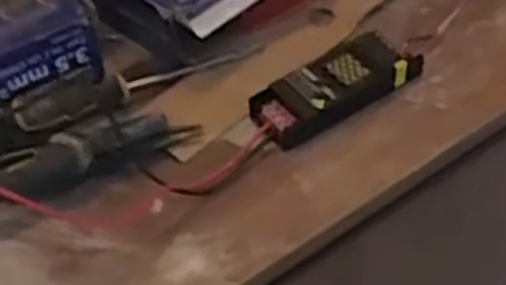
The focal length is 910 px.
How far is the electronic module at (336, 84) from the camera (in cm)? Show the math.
Endpoints: (270, 139), (420, 54)
Physical size ~ 13.9 cm
Size in pixels = sqrt((420 - 270)**2 + (139 - 54)**2) = 172 px
Distance from the camera = focal length * physical size / size in pixels = 910 * 13.9 / 172 = 73.5 cm
